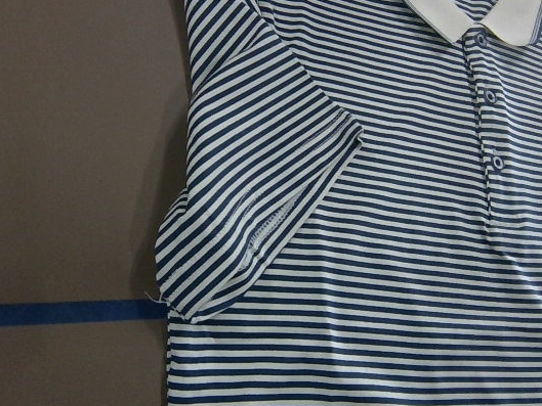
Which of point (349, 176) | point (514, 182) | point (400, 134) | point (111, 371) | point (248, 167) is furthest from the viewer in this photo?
point (514, 182)

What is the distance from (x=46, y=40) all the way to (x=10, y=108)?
0.044m

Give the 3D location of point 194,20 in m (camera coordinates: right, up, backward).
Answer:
(-0.046, 0.108, -0.280)

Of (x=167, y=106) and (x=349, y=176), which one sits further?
(x=349, y=176)

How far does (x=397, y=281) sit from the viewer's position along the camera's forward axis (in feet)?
0.946

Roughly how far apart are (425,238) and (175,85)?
0.181 metres

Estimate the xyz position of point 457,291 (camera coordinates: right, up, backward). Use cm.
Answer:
(11.7, -5.6, -30.3)

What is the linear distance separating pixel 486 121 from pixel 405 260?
4.98 inches

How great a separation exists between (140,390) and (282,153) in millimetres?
147

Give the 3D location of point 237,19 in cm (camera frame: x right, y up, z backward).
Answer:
(-2.1, 11.2, -28.7)

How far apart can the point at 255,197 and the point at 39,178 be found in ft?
0.365

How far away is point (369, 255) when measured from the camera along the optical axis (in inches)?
11.27

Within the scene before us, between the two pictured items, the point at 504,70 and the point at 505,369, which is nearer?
the point at 505,369

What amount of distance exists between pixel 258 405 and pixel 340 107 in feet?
0.593

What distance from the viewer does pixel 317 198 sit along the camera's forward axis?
283mm

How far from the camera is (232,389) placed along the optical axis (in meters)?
0.240

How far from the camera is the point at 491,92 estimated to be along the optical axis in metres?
0.350

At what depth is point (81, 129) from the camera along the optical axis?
249 mm

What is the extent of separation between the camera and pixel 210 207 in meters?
0.244

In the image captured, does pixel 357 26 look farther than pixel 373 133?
Yes

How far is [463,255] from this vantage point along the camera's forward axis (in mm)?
312

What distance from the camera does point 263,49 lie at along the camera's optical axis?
29.0cm

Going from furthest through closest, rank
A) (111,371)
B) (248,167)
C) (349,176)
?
(349,176), (248,167), (111,371)
